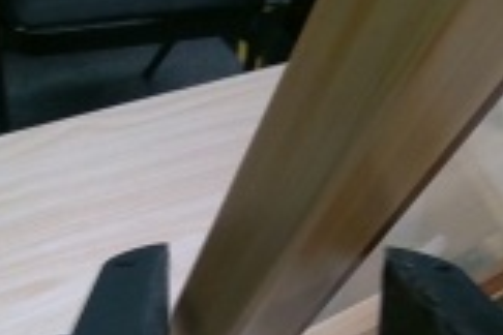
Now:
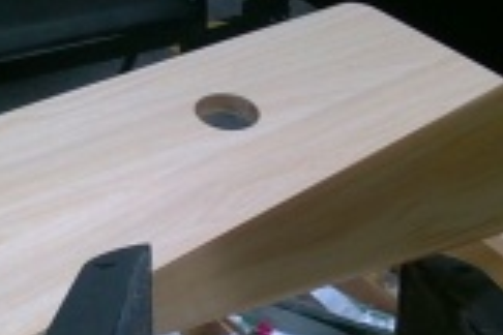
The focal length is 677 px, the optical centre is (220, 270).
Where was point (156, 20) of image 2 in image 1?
[212, 6]
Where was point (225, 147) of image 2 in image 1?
hidden
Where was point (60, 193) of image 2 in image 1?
[129, 227]
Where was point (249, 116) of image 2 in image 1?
hidden
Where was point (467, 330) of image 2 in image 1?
on the gripper
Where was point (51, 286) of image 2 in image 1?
out of view
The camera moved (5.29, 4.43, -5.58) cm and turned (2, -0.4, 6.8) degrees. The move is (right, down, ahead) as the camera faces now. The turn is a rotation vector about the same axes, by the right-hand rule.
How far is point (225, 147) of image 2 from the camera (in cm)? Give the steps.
Same point in image 1: hidden, so can't triangulate
Estimated depth ≈ 48.3 cm
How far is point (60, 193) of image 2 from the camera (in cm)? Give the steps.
Same point in image 1: (129, 227)
Lens distortion: small
Without the rotation = (129, 227) rotated by (-2, 0.4, -6.8) degrees = (131, 261)
Parallax in x = 131 − 60 = 71 px
Pixels from centre = 131 − 220 = -89 px
Depth = (focal length × move right − pixels from centre × move ahead) / parallax = (677 × 5.29 − (-89) × (-5.58)) / 71 = (3581.33 − 496.62) / 71 = 3084.71 / 71 = 43.4 cm
